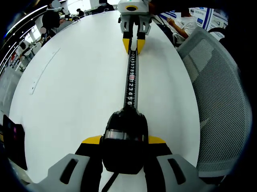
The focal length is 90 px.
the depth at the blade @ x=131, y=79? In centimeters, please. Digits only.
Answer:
19.3
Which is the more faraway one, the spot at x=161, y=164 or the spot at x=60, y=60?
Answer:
spot at x=60, y=60
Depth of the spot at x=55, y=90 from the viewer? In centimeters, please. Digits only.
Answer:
19.0
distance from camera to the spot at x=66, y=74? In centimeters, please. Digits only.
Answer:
21.4
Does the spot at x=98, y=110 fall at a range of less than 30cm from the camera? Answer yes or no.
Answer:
Yes.
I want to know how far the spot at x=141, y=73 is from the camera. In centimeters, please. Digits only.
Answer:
20.4
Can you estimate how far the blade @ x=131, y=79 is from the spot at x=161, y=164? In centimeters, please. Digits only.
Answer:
17.4
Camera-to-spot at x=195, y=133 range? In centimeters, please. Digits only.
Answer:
14.5
